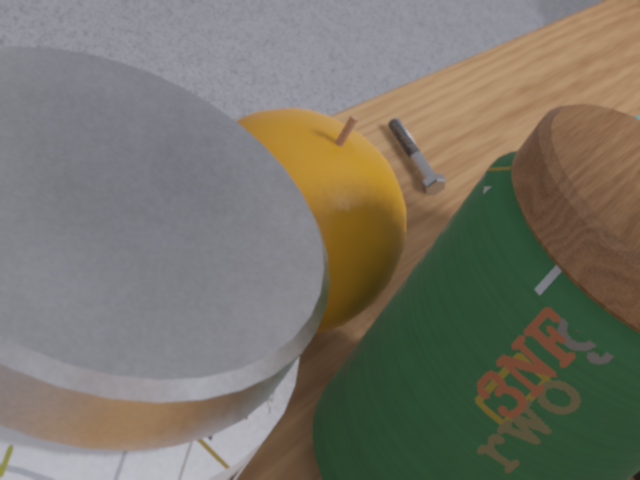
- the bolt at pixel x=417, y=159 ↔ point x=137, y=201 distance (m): 0.278
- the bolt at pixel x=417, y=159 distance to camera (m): 0.407
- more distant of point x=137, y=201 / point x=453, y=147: point x=453, y=147
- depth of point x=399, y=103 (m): 0.449
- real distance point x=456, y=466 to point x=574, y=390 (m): 0.039
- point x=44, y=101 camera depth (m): 0.146
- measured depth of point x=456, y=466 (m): 0.228
